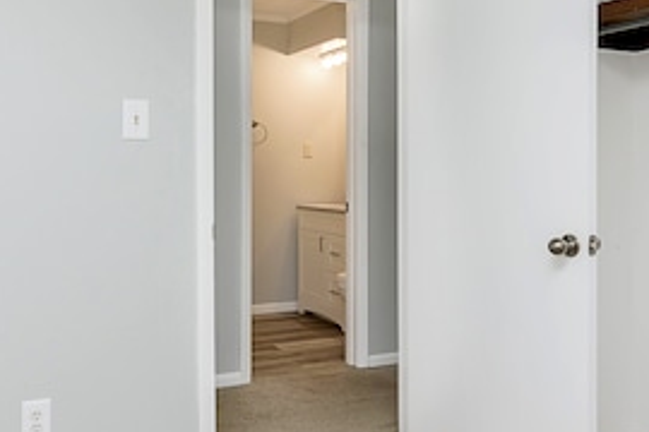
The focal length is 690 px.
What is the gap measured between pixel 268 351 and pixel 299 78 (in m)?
2.23

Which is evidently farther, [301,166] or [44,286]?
[301,166]

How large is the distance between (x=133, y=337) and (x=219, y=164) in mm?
1531

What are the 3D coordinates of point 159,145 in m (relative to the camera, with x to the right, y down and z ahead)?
(-0.55, -0.24, 2.23)

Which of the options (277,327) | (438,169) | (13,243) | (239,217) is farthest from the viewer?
(277,327)

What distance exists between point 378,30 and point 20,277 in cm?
262

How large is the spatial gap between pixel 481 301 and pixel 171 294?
1.05 metres

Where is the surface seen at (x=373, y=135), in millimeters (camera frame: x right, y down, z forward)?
(265, -470, 3965)

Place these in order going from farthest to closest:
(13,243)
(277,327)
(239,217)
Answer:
(277,327) > (239,217) > (13,243)

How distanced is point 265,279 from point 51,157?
3.33 m

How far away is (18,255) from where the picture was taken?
6.63 ft

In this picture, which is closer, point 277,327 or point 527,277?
point 527,277

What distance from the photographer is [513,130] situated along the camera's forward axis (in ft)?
7.35

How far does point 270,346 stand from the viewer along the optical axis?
4394 millimetres

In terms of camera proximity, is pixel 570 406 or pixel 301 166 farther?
pixel 301 166

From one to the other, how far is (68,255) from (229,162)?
1589 millimetres

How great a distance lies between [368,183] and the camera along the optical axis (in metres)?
3.97

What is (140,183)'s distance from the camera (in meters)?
2.21

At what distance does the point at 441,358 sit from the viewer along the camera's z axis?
8.63 feet

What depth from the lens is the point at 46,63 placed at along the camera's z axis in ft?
6.64

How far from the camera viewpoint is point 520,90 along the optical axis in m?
2.20

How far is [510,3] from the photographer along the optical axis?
2215 millimetres

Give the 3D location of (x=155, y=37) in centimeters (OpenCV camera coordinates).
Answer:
(-57, -60, 220)
